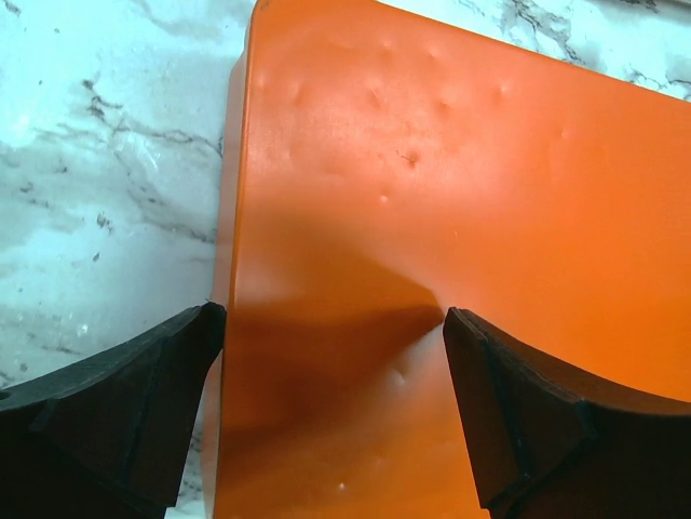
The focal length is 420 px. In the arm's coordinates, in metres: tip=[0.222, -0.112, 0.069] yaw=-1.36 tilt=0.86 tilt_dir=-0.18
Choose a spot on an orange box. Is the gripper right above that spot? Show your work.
Orange box: pixel (421, 167)
Spot straight below the gripper: (329, 318)
Gap right in the picture ~ 0.025 m
Gap up in the picture ~ 0.051 m
Picture right, in the arm's axes = (cos(yaw), sin(yaw)) = (cos(-1.36), sin(-1.36)) = (0.209, -0.978)
Picture up, in the arm's axes = (-sin(yaw), cos(yaw)) = (0.978, 0.209)
Move = gap right * picture right + gap up * picture up = 0.025 * (0.209, -0.978) + 0.051 * (0.978, 0.209) = (0.055, -0.014) m
Goal = tip + move = (0.222, -0.112) + (0.055, -0.014) = (0.277, -0.126) m
Distance to move = sqrt(0.055**2 + (-0.014)**2) = 0.057 m
Lined up (within 0.02 m)? 0.057 >= 0.02, so no
